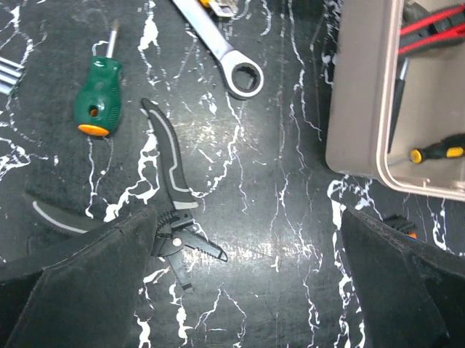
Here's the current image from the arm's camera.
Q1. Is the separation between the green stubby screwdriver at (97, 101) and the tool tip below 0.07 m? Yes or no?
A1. No.

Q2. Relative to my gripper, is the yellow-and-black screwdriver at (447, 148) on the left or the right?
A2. Right.

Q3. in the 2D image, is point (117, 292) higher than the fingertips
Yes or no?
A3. No.

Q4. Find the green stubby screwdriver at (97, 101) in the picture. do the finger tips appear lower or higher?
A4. Lower.

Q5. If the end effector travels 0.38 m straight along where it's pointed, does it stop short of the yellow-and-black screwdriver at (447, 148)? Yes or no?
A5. No.

